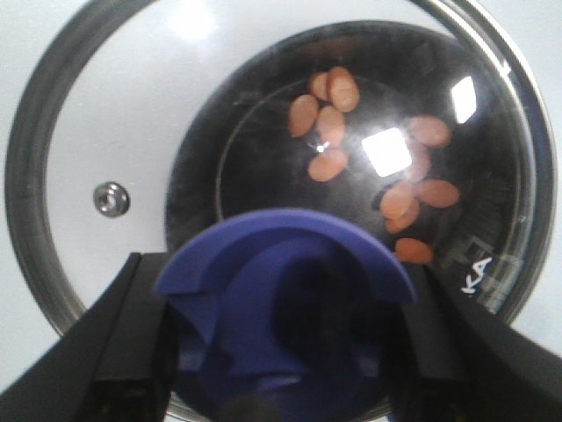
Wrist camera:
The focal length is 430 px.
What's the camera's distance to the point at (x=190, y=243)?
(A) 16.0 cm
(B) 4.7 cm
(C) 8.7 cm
C
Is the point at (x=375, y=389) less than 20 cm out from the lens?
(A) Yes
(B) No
A
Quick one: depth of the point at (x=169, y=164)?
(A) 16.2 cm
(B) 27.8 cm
B
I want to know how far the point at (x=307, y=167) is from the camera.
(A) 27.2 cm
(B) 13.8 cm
A
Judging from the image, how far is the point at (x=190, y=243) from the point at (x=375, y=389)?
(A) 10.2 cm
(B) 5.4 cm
B
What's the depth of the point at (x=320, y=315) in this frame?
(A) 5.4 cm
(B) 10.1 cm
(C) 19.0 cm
B
